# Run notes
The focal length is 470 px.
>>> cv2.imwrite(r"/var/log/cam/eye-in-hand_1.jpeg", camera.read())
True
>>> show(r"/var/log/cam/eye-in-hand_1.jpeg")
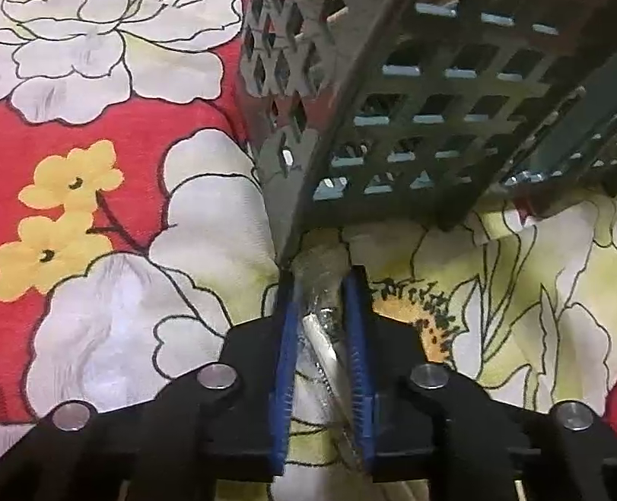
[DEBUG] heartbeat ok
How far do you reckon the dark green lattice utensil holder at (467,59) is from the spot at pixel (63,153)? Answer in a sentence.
The Euclidean distance from the dark green lattice utensil holder at (467,59) to the spot at pixel (63,153) measures 10.6cm.
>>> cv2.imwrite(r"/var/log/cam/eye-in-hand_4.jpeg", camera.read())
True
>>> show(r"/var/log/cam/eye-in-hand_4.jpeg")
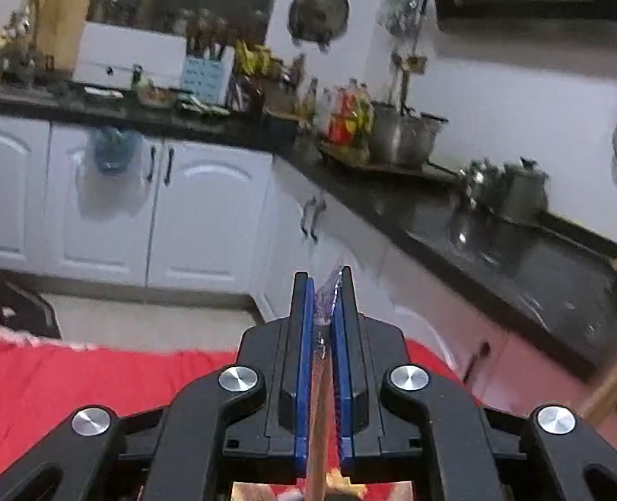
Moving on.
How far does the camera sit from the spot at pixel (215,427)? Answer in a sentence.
The spot at pixel (215,427) has a depth from the camera of 7.1cm.
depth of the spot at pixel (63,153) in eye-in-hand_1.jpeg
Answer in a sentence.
The spot at pixel (63,153) in eye-in-hand_1.jpeg lies at roughly 11.6cm from the camera.
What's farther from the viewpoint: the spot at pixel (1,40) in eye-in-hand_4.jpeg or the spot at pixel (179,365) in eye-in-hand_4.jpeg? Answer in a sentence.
Looking at the spot at pixel (1,40) in eye-in-hand_4.jpeg and the spot at pixel (179,365) in eye-in-hand_4.jpeg, the one further back is the spot at pixel (1,40) in eye-in-hand_4.jpeg.
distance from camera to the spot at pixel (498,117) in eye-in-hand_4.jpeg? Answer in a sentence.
The depth of the spot at pixel (498,117) in eye-in-hand_4.jpeg is 141.2cm.
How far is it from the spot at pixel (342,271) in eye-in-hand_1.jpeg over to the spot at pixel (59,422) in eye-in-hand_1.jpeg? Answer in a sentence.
The spot at pixel (342,271) in eye-in-hand_1.jpeg and the spot at pixel (59,422) in eye-in-hand_1.jpeg sit about 8.1cm from each other.
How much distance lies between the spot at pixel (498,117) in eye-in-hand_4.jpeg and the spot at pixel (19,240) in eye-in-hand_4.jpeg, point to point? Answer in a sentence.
The estimated distance from the spot at pixel (19,240) in eye-in-hand_4.jpeg to the spot at pixel (498,117) in eye-in-hand_4.jpeg is 175.0cm.
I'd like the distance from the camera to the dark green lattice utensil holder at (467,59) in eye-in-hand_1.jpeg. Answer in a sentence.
Relative to the camera, the dark green lattice utensil holder at (467,59) in eye-in-hand_1.jpeg sits at a depth of 8.1cm.
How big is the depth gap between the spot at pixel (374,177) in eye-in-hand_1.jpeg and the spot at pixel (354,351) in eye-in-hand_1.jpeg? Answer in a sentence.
How much farther the spot at pixel (374,177) in eye-in-hand_1.jpeg is than the spot at pixel (354,351) in eye-in-hand_1.jpeg from the camera: 2.1cm.
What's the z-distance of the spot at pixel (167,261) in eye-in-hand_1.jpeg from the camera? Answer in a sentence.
Looking through the camera, the spot at pixel (167,261) in eye-in-hand_1.jpeg is about 11.2cm away.
